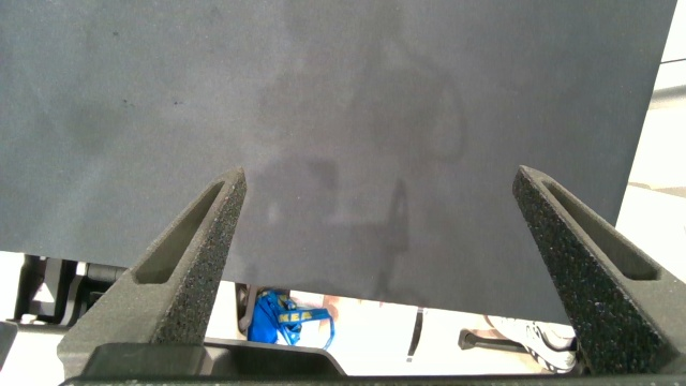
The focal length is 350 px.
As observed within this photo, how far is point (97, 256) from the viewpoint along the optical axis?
246 millimetres

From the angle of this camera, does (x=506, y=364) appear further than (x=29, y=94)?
Yes

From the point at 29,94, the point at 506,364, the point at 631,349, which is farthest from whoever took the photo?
the point at 506,364

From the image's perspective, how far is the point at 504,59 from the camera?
0.907ft

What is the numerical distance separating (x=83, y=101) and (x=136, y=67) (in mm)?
42

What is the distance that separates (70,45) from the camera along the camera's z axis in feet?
0.747

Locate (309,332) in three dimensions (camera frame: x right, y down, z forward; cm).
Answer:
(-11.3, 40.8, 101.8)

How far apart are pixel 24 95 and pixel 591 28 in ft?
1.389

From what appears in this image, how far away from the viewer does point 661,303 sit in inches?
2.76

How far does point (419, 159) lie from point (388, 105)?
4.8 centimetres

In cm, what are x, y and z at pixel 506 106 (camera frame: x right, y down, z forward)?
(12.9, -7.1, 28.1)

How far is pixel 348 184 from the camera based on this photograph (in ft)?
0.881

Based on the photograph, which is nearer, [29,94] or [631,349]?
[631,349]

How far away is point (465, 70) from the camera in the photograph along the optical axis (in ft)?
0.893

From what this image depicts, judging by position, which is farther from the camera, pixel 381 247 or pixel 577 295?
pixel 381 247

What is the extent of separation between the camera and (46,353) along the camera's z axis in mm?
276

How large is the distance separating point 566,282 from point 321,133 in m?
0.197

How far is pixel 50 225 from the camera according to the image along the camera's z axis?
0.239 meters

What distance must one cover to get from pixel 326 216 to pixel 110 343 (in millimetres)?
210

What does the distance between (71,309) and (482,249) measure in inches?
33.59

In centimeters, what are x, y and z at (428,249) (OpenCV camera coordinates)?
(6.6, 4.6, 28.5)

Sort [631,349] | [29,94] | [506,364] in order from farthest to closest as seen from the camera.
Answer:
[506,364], [29,94], [631,349]

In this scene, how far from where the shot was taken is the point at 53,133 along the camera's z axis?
232 mm
